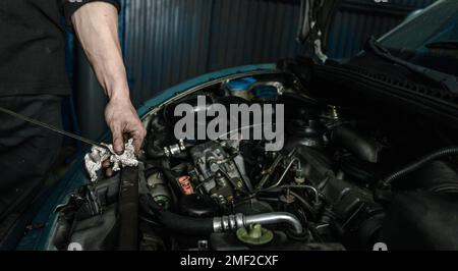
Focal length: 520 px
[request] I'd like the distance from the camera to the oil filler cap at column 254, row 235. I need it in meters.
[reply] 1.045 m
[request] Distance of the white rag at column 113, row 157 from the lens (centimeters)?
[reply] 138.1 cm
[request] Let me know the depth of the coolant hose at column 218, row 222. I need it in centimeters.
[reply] 112.0 cm
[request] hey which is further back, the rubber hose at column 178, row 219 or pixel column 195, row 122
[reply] pixel column 195, row 122
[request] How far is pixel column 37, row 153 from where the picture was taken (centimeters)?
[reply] 160.9 cm
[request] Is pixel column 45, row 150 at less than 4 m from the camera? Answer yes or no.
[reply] yes
